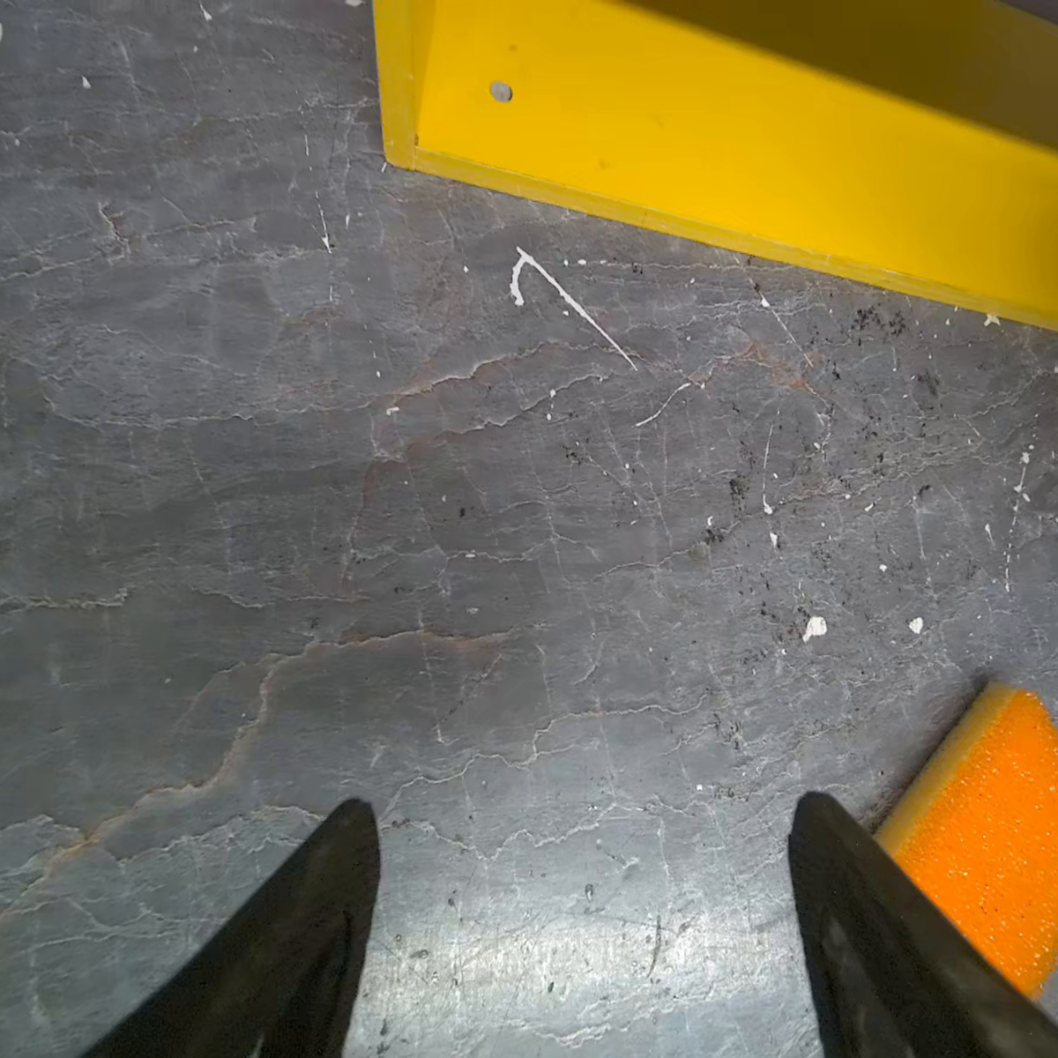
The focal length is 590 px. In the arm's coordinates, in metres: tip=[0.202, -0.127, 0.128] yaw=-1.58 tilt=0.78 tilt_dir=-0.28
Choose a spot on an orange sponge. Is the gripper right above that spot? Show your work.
Orange sponge: pixel (1002, 831)
Going straight down, the gripper lands at: (492, 757)
Offset right in the image ≈ 0.195 m
Offset up in the image ≈ -0.030 m
Image right, in the arm's axes = (cos(yaw), sin(yaw)) = (cos(-1.58), sin(-1.58)) = (-0.009, -1.000)
Image up, in the arm's axes = (-sin(yaw), cos(yaw)) = (1.000, -0.009)
Move = offset right * image right + offset up * image up = 0.195 * (-0.009, -1.000) + (-0.030) * (1.000, -0.009) = (-0.032, -0.195) m
Target = tip + move = (0.202, -0.127) + (-0.032, -0.195) = (0.170, -0.322) m
Length of the move = sqrt((-0.032)^2 + (-0.195)^2) = 0.198 m
Lined up (within 0.02 m)? 0.198 >= 0.02, so no
